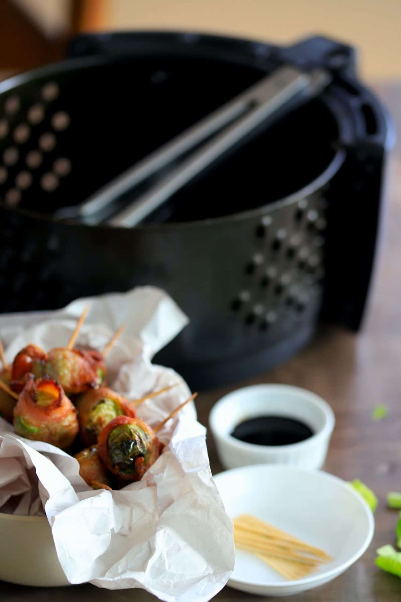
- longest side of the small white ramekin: 8 cm
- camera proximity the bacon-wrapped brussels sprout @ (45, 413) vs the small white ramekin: the bacon-wrapped brussels sprout
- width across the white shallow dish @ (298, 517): 9 cm
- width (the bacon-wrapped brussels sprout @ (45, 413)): 4 cm
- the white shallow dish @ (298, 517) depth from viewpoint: 70 cm
